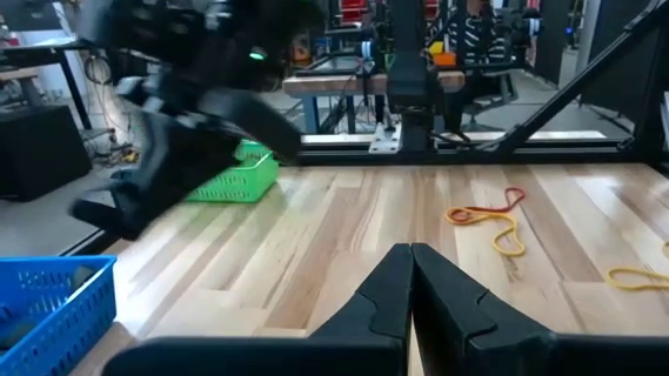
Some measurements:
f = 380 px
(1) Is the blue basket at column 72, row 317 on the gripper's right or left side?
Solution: left
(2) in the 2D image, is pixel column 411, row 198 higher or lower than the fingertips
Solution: higher
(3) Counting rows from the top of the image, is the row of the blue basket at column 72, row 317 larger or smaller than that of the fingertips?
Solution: larger
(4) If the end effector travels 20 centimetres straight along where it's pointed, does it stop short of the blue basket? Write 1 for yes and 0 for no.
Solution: 0
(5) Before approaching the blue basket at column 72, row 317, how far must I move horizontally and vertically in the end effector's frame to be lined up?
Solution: left by 23.9 centimetres, down by 12.6 centimetres
